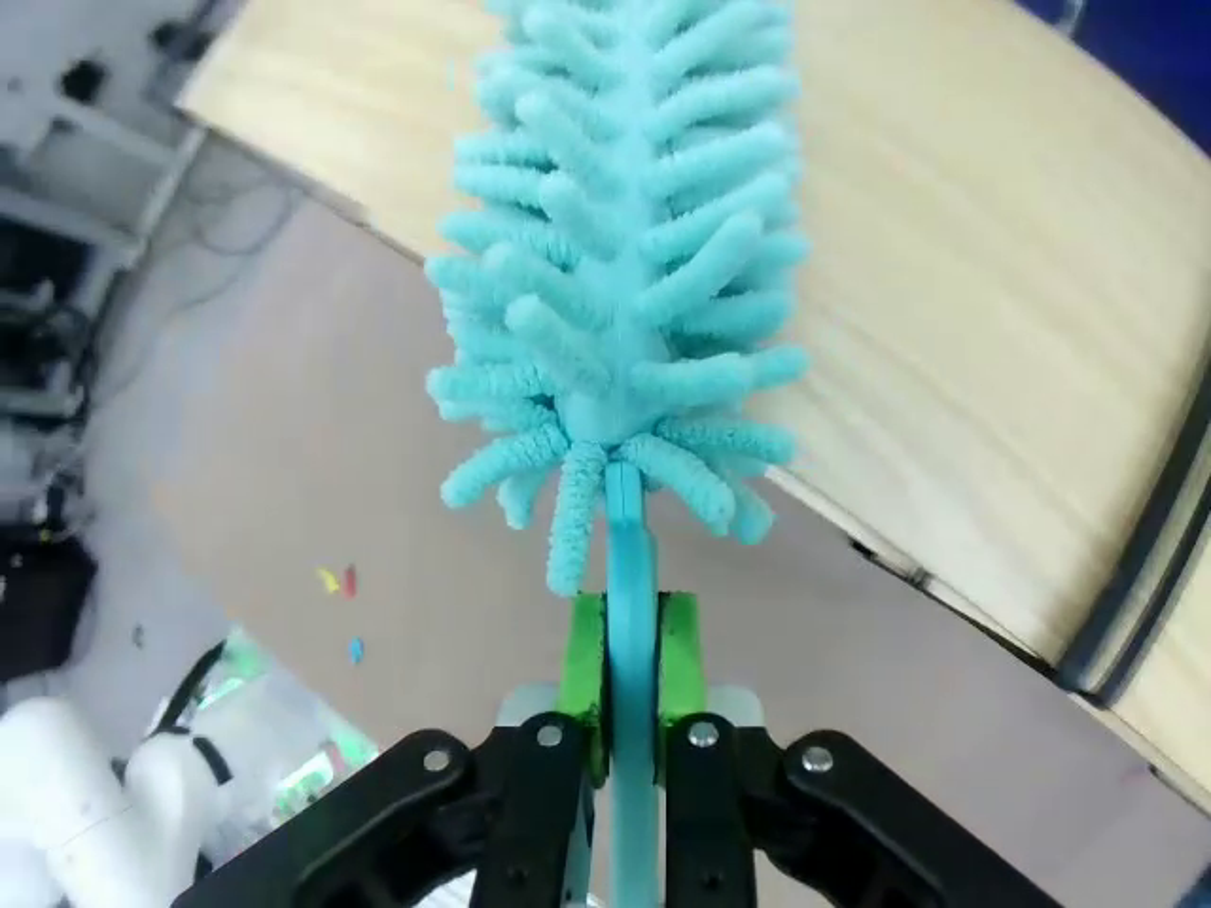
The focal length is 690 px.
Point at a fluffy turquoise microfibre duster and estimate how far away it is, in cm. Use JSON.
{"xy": [615, 305], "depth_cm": 11.5}
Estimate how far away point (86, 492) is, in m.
1.717
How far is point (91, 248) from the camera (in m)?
1.520
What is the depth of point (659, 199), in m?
0.116
